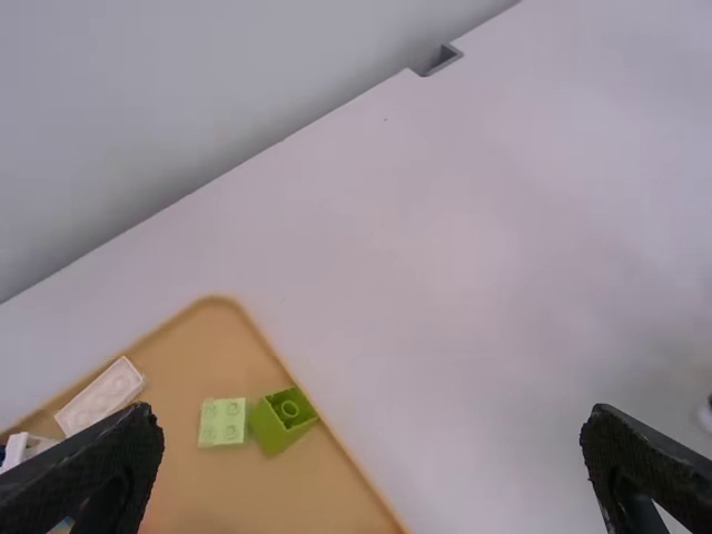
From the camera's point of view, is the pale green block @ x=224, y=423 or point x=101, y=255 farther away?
The farther one is point x=101, y=255.
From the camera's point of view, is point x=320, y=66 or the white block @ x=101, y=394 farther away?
The farther one is point x=320, y=66.
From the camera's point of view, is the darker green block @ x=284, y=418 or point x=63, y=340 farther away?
The farther one is point x=63, y=340.
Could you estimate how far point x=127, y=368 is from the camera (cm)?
Its depth is about 34.6 cm.
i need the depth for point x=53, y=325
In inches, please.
That's 15.4 in.
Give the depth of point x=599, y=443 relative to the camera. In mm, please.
89 mm, roughly.
